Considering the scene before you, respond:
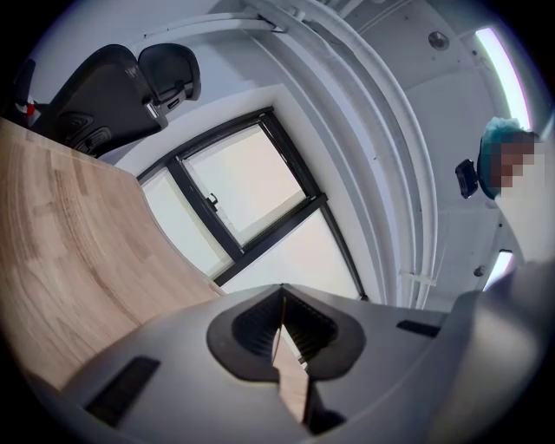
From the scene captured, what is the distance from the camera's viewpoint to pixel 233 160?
89.0 cm

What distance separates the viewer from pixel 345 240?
4.180 ft

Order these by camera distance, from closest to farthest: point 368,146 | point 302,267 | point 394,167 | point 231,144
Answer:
point 394,167, point 368,146, point 231,144, point 302,267

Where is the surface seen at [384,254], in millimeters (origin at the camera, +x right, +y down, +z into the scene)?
(1150, 373, 1166)

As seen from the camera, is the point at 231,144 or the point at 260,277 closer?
the point at 231,144

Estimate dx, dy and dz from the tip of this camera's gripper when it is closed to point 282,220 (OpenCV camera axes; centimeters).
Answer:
(2.3, -5.0, 89.7)

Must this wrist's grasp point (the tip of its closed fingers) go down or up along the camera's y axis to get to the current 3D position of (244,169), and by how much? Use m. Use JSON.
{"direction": "up", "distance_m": 0.432}

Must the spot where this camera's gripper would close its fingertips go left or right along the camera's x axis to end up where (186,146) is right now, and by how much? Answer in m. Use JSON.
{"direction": "left", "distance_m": 0.608}

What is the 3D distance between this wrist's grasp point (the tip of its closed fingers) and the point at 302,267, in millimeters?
1137

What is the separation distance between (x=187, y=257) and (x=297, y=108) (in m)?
1.282

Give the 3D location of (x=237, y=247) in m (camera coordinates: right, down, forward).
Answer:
(-0.288, 0.193, 0.886)

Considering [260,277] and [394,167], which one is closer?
[394,167]

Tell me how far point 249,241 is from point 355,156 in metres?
1.052

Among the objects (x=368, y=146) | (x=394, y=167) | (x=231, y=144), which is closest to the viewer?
(x=394, y=167)

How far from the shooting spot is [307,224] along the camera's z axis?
1156mm

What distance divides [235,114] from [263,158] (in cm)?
37.9

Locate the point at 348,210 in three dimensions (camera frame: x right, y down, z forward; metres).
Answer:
(0.571, -0.081, 0.994)

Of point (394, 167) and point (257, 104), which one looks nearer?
point (394, 167)

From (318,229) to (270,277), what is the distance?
613 millimetres

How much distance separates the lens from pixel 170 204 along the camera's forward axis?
735 millimetres

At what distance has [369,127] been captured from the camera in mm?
610

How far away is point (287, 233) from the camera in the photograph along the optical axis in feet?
3.233

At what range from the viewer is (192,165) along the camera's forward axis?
2.571 feet

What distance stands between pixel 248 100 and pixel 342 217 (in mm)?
1163

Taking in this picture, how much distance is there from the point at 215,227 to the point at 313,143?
91.0cm

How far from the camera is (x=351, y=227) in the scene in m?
1.079

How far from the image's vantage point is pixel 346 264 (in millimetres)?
1386
